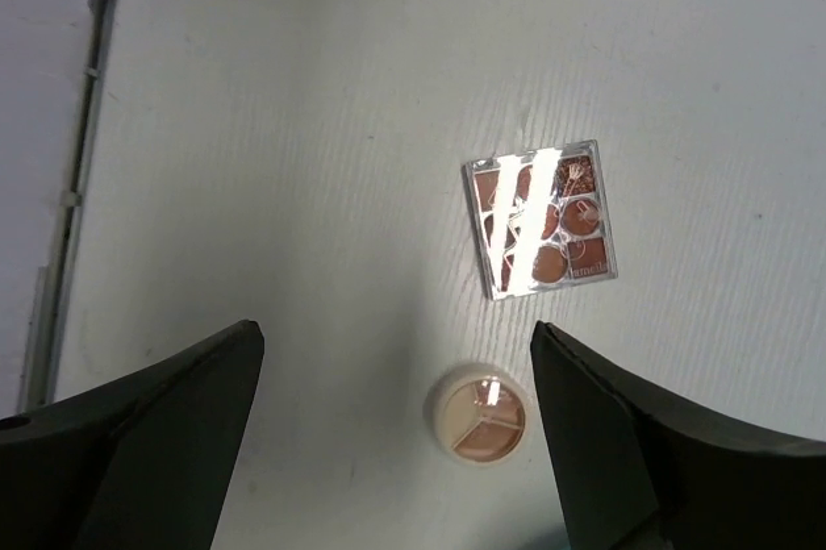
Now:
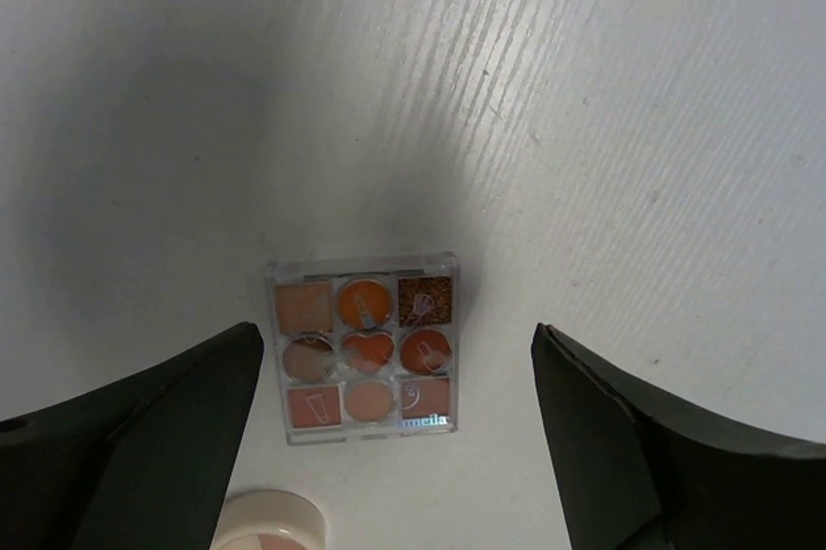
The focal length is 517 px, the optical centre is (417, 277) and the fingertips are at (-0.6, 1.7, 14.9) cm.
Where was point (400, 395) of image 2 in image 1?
[569, 251]
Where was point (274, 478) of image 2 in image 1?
[477, 350]
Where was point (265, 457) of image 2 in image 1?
[471, 331]
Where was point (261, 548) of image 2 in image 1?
[478, 403]
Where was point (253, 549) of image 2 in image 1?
[472, 404]
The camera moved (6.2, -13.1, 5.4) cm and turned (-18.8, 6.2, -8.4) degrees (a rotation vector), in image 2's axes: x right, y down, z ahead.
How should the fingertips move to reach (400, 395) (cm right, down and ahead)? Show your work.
Same point in image 1: (569, 251)
Lens distortion: small
Without the rotation = (569, 251) rotated by (18.8, -6.2, 8.4) degrees = (533, 95)
Disparity in y = 95 - 395 = -300 px
Pixels from centre = 95 - 277 = -182 px
Depth = (focal length * move down - pixels from centre * move ahead) / disparity = (517 * (-13.1) - (-182) * 5.4) / (-300) = (-6772.7 - (-982.8)) / (-300) = -5789.9 / (-300) = 19.3 cm
Right of the camera = (x - centre x) * depth / focal length = (400 - 417) * 19.3 / 517 = -0.6 cm
Down from the camera = (y - centre y) * depth / focal length = (395 - 277) * 19.3 / 517 = 4.4 cm
From the fingertips = (right, down, depth) - fingertips = (-0.6, 4.4, 19.3) - (-0.6, 1.7, 14.9) = (0.0, 2.7, 4.4) cm
If I closed now, would that point be between the fingertips? no
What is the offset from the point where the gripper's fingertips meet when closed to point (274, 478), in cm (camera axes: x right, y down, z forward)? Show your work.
Same point in image 1: (477, 350)
Lens distortion: small
Without the rotation = (477, 350) rotated by (18.8, -6.2, 8.4) degrees = (422, 183)
Disparity in y = 183 - 478 = -295 px
Pixels from centre = 183 - 277 = -94 px
Depth = (focal length * move down - pixels from centre * move ahead) / disparity = (517 * (-13.1) - (-94) * 5.4) / (-295) = (-6772.7 - (-507.6)) / (-295) = -6265.1 / (-295) = 21.2 cm
Right of the camera = (x - centre x) * depth / focal length = (274 - 417) * 21.2 / 517 = -5.9 cm
Down from the camera = (y - centre y) * depth / focal length = (478 - 277) * 21.2 / 517 = 8.2 cm
From the fingertips = (right, down, depth) - fingertips = (-5.9, 8.2, 21.2) - (-0.6, 1.7, 14.9) = (-5.3, 6.5, 6.3) cm
If I closed now, would that point be between the fingertips? no
